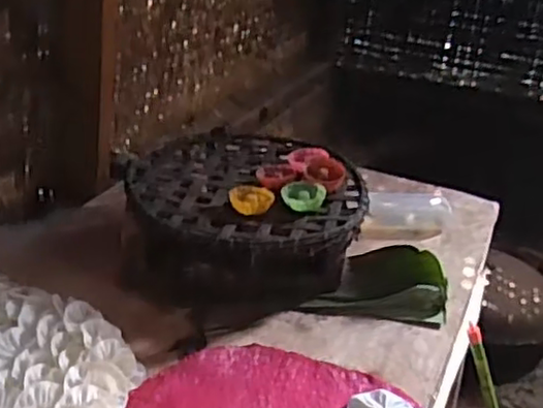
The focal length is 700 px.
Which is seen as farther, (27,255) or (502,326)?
(502,326)

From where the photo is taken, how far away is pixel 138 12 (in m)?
1.469

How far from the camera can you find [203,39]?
1.786 meters

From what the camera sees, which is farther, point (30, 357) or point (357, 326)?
point (357, 326)

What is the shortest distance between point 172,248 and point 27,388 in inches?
10.99

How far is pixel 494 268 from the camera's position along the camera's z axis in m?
2.115

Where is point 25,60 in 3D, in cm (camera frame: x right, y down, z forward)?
(-42.8, -24.9, 122.1)

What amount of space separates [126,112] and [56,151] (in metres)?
0.274

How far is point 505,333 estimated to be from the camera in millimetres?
1888

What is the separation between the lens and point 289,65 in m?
2.525

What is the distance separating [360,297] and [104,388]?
41.2cm

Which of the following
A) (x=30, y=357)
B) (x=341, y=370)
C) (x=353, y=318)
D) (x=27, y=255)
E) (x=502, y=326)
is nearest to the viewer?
(x=30, y=357)

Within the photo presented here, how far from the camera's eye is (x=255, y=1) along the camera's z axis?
6.534ft

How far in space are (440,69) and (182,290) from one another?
68.77 inches

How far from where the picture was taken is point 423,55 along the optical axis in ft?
8.180

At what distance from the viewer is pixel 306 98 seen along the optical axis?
2.345m

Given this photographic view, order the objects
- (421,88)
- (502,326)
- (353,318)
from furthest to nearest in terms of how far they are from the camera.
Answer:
1. (421,88)
2. (502,326)
3. (353,318)

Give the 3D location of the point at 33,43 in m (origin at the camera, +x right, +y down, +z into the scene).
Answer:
(-0.414, -0.279, 1.223)

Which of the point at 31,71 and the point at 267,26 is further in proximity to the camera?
the point at 267,26

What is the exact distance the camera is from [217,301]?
3.288 feet

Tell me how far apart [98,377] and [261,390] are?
0.192 metres

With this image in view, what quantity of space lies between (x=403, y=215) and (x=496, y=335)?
81.7 centimetres

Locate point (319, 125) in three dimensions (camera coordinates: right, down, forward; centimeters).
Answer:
(16.1, -26.3, 235.3)
